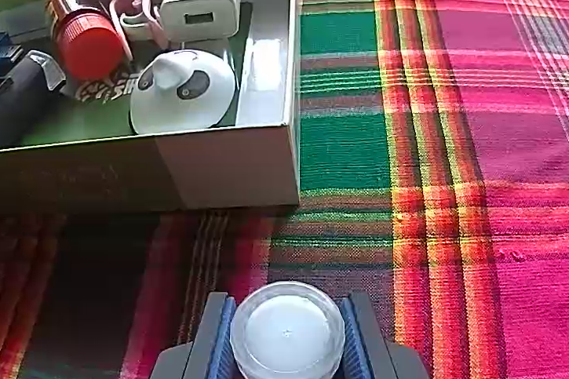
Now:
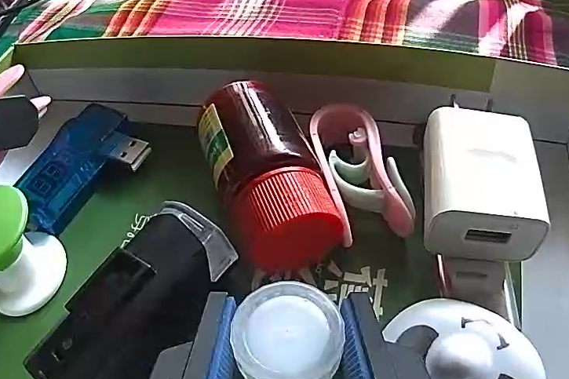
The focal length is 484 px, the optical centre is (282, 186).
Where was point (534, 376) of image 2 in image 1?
[222, 73]
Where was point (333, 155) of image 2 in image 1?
[123, 15]
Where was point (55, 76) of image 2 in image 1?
out of view
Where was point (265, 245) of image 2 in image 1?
[73, 59]
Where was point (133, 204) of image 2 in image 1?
hidden
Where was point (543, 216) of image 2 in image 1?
out of view
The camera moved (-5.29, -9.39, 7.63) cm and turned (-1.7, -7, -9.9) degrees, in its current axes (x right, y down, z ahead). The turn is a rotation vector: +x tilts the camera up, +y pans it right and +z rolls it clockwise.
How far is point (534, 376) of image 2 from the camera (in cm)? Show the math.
In image 1: (222, 73)
Lens distortion: too large to triangulate
Depth by eye: about 9.6 cm
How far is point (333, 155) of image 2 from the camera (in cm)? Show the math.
In image 1: (123, 15)
Lens distortion: too large to triangulate
Depth by eye: about 15.4 cm
